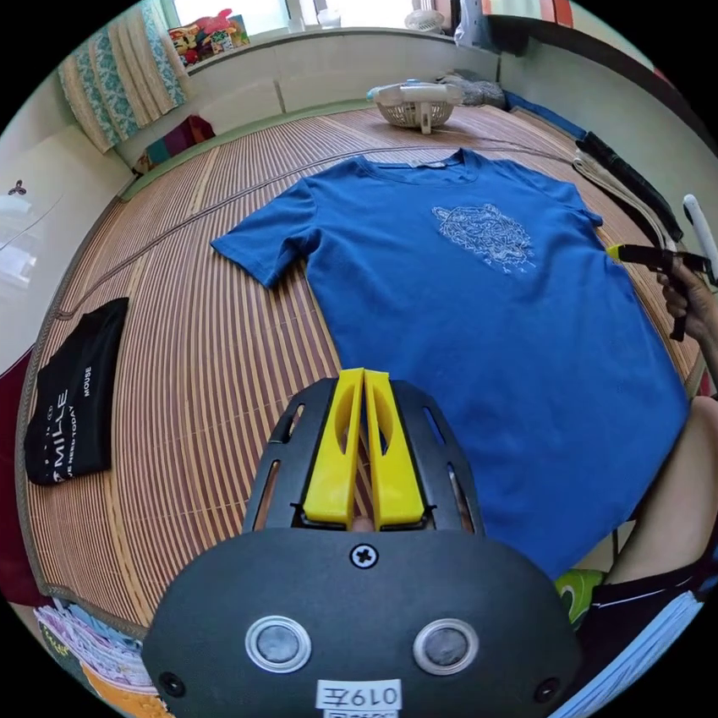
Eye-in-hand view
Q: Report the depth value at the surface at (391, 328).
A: approximately 13.0 in
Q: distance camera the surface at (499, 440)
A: approximately 10.4 in
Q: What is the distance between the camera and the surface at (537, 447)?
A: approximately 10.1 in
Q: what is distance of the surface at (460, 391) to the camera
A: approximately 11.5 in
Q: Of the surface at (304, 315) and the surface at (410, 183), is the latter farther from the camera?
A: yes
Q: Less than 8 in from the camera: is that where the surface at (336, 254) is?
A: no
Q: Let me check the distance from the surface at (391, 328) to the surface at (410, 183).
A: approximately 16.9 in
